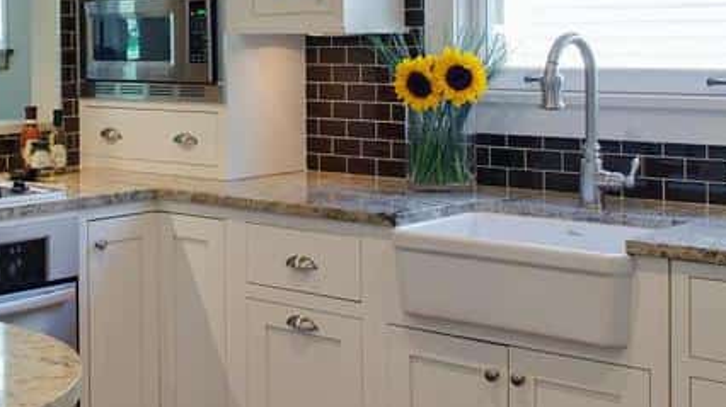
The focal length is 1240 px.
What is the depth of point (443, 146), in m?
3.535
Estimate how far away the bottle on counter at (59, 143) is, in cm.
430.9
